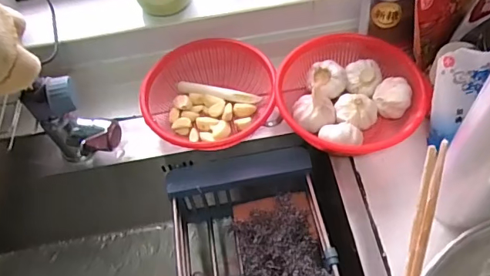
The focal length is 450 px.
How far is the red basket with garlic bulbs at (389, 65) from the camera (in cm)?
55.8
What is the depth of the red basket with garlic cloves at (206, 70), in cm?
58.2
